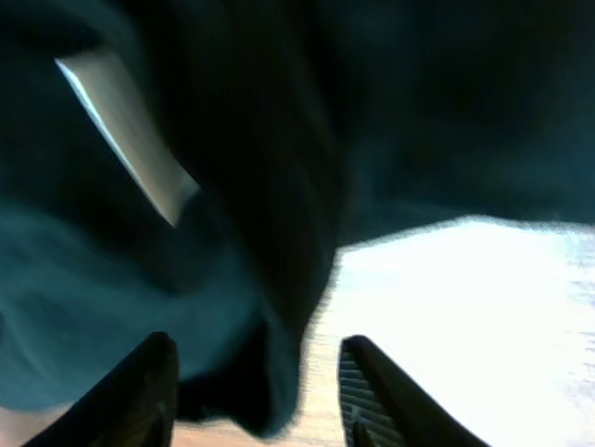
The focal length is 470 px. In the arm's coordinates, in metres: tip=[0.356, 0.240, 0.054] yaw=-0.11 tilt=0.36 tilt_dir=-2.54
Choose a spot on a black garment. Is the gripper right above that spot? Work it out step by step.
Black garment: at (394, 72)
Going straight down, the gripper lands at: (314, 181)
Error right in the picture ≈ 0.016 m
Error up in the picture ≈ 0.044 m
Picture right, in the arm's axes = (cos(yaw), sin(yaw)) = (cos(-0.11), sin(-0.11)) = (0.994, -0.110)
Picture up, in the arm's axes = (-sin(yaw), cos(yaw)) = (0.110, 0.994)
Move = error right × picture right + error up × picture up = 0.016 × (0.994, -0.110) + 0.044 × (0.110, 0.994) = (0.021, 0.042) m
Target = tip + move = (0.356, 0.240) + (0.021, 0.042) = (0.377, 0.282) m
Length of the move = √(0.021² + 0.042²) = 0.047 m
Lined up (within 0.02 m)? 0.047 ≥ 0.02, so no
